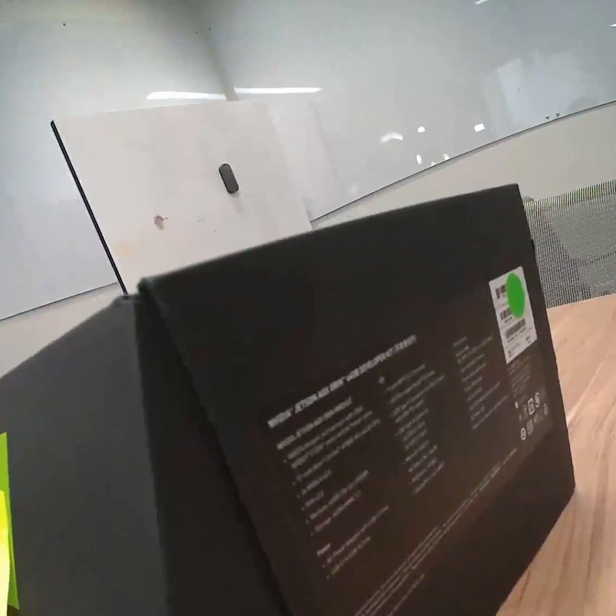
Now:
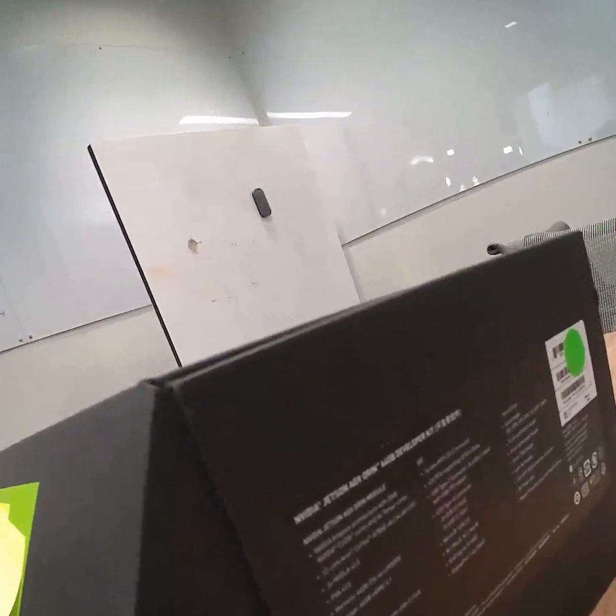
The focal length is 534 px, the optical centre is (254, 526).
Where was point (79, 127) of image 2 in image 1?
[42, 105]
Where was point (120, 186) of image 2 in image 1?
[85, 162]
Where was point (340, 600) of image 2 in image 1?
moved
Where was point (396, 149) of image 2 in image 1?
[365, 124]
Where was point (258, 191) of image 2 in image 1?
[225, 166]
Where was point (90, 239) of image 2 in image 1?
[55, 216]
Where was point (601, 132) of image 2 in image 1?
[569, 108]
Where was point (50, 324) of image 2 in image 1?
[15, 303]
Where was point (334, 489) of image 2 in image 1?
moved
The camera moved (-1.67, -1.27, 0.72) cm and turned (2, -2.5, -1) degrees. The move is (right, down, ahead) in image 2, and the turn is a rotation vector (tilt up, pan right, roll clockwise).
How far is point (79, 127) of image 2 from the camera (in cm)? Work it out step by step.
Same point in image 1: (42, 105)
Lens distortion: too large to triangulate
Depth by eye ≈ 204.6 cm
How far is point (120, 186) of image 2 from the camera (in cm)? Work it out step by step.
Same point in image 1: (85, 162)
Lens distortion: too large to triangulate
Depth by eye ≈ 192.0 cm
